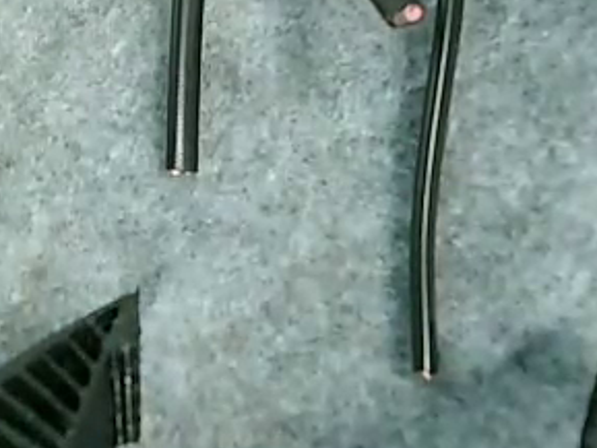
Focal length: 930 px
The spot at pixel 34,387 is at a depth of 0.10 m.
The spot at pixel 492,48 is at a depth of 0.14 m.
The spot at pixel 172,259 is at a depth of 0.14 m.
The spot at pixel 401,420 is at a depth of 0.13 m.
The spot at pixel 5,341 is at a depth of 0.15 m.
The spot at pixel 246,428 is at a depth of 0.14 m.
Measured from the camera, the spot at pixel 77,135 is 0.15 m away.
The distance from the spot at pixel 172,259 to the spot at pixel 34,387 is 0.04 m.
